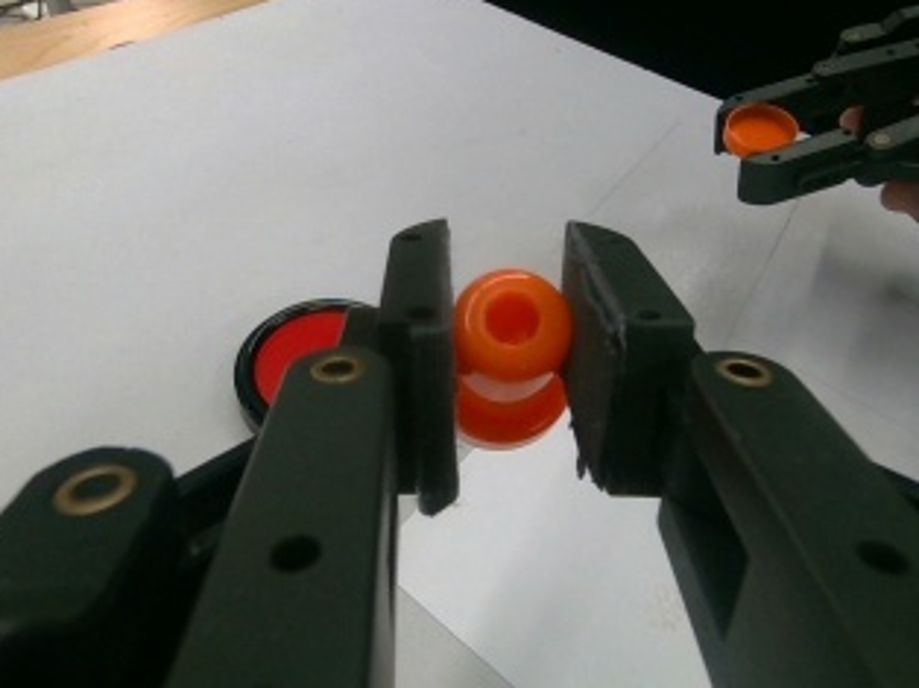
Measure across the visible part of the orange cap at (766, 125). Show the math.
Real span ~ 2.9 cm
Edge pixels: (721, 137), (794, 118)
Span in pixels = sqrt((794 - 721)**2 + (137 - 118)**2) = 75 px
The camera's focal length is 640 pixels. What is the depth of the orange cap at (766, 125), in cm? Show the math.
Distance from the camera = focal length * real span / span in pixels = 640 * 2.9 / 75 = 24.7 cm
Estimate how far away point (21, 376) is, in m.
0.219
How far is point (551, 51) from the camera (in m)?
0.482
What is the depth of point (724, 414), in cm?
6.5
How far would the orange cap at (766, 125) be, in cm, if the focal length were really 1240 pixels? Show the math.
Distance from the camera = focal length * real span / span in pixels = 1240 * 2.9 / 75 = 47.9 cm
